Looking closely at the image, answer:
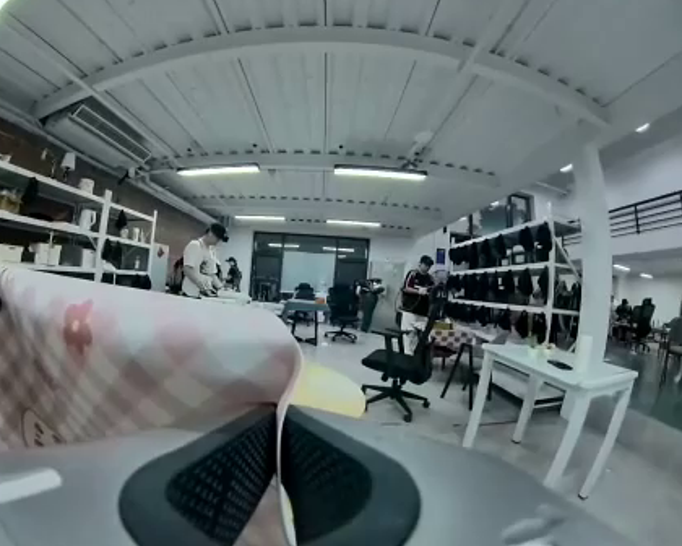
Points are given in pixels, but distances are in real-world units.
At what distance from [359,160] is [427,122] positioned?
102.9 centimetres

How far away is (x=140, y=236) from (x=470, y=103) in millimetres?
4144

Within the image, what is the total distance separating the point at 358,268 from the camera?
15.768 feet

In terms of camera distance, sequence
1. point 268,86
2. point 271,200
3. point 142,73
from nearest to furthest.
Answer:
point 142,73, point 268,86, point 271,200

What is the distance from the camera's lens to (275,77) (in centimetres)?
183.4

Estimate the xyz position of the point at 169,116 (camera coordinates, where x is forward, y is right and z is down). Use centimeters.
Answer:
(203.1, -175.8, -178.2)

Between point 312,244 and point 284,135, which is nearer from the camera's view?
point 284,135

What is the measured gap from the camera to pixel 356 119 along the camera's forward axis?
2523mm

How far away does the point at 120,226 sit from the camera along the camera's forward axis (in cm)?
210.1

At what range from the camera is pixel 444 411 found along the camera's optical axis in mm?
1624

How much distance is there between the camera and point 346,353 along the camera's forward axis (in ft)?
9.732

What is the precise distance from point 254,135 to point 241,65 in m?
1.071

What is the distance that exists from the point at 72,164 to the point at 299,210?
11.652 ft

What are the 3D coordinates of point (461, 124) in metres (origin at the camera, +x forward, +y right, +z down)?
(2.469, 1.369, -1.588)

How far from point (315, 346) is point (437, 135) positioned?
2.976 metres

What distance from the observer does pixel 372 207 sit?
15.572 ft

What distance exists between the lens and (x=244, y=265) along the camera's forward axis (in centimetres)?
448.4

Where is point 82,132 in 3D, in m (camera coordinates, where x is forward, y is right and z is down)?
(1.507, -2.593, -1.595)

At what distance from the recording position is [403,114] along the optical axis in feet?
7.914

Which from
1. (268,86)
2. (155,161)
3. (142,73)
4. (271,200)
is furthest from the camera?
(271,200)

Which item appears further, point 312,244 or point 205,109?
point 312,244

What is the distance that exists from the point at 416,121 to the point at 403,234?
2.695 meters

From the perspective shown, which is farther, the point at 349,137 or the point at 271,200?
the point at 271,200
